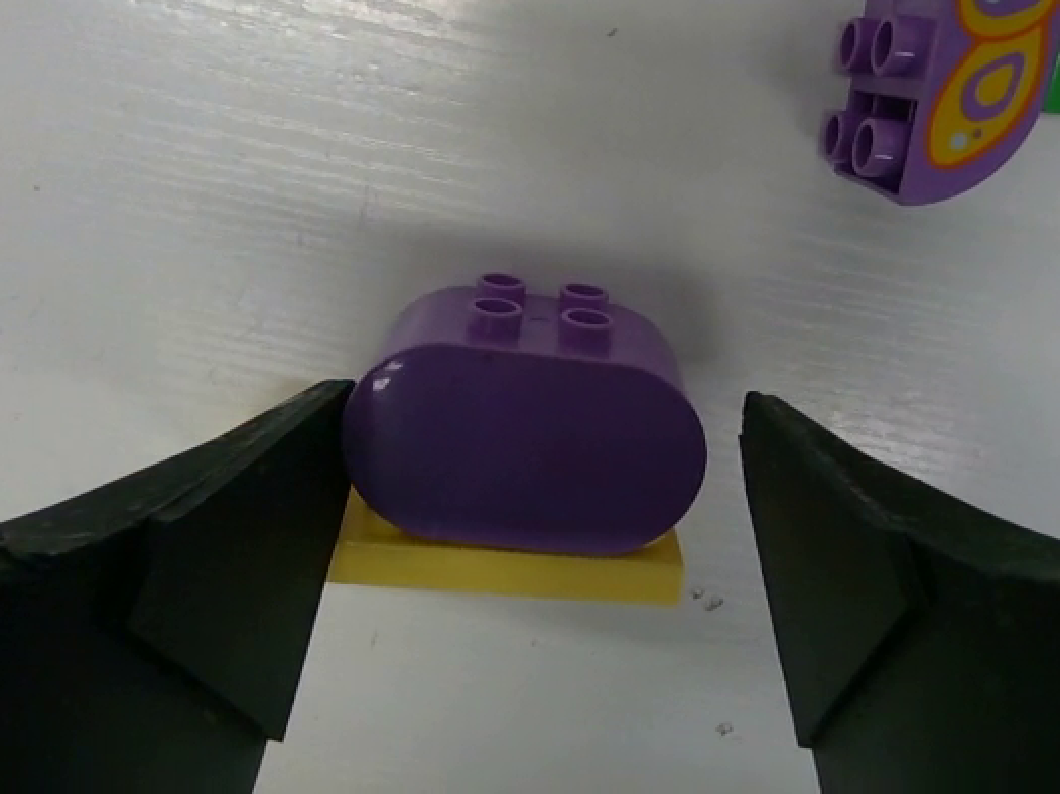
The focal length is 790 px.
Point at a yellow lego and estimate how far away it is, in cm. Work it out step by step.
Position in the image: (377, 553)
Endpoints: (339, 537), (682, 578)
Apparent size = √((682 - 339)² + (578 - 537)²) = 345 px
Real size ≈ 6.0 cm
Distance from the camera = focal length · real size / apparent size = 790 · 6.0 / 345 = 13.7 cm
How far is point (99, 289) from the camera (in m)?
0.157
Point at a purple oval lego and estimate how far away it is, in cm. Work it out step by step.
Position in the image: (551, 440)
Endpoints: (349, 404), (704, 439)
Apparent size = √((704 - 349)² + (439 - 404)²) = 357 px
Real size ≈ 5.8 cm
Distance from the camera = focal length · real size / apparent size = 790 · 5.8 / 357 = 12.8 cm
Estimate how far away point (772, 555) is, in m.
0.123
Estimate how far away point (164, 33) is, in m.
0.142
